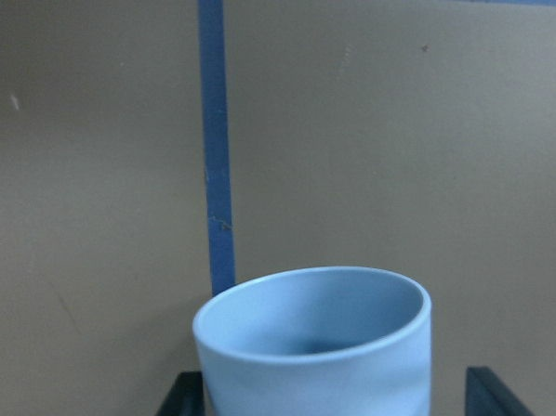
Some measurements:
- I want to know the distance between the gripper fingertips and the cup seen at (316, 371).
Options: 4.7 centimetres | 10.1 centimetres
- 4.7 centimetres
